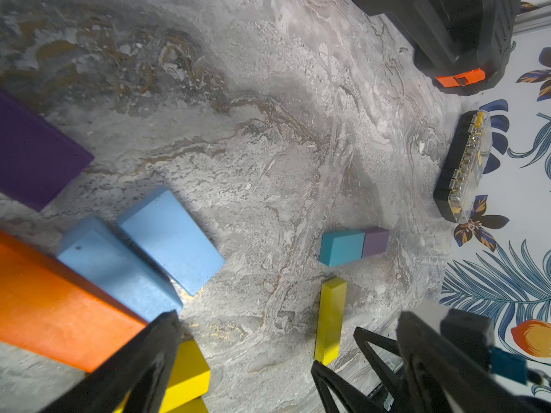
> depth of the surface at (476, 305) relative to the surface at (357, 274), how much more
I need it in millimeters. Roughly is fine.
265 millimetres farther.
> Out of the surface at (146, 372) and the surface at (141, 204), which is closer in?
The surface at (146, 372) is nearer the lens.
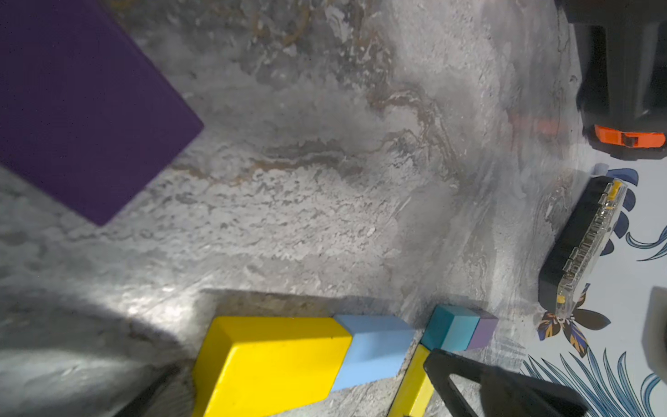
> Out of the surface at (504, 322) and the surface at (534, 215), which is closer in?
The surface at (534, 215) is nearer the lens.
